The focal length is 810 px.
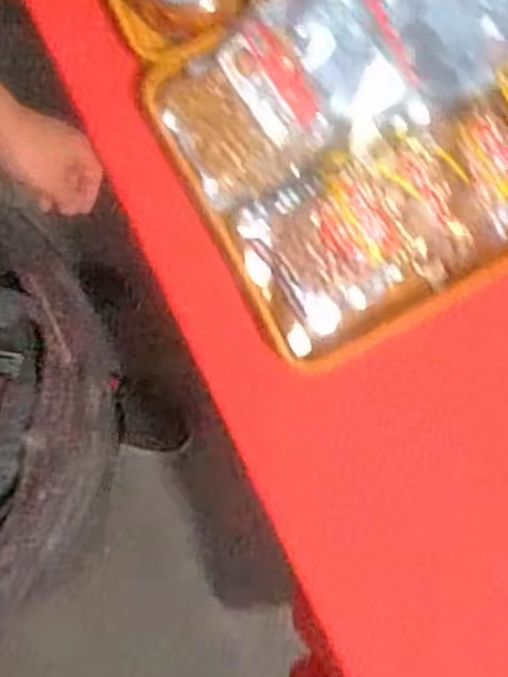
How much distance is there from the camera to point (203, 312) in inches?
46.69

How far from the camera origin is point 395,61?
2.485 feet

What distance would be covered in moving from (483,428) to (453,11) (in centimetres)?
56.3

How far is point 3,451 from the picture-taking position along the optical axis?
549 mm

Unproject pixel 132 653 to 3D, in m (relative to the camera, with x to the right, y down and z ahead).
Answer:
(-0.260, 0.671, 1.963)

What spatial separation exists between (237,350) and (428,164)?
1.586ft

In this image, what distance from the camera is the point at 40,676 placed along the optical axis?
1.911 m

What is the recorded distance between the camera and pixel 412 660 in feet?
3.244

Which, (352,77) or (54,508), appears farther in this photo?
(352,77)

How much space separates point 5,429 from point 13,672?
60.72 inches

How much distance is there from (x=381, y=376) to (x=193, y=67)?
53.0 cm

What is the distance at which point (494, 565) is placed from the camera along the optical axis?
3.335ft

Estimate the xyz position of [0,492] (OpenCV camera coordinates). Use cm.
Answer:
(-16.2, 9.4, 56.0)

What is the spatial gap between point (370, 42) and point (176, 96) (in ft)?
0.700

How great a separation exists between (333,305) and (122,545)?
4.235ft

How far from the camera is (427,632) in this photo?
1002 millimetres

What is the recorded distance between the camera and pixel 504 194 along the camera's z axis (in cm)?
77.2

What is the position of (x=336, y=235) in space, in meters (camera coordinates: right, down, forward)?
(0.082, -0.102, 0.788)

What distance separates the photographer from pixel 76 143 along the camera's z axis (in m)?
0.769

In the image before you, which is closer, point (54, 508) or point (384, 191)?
point (54, 508)
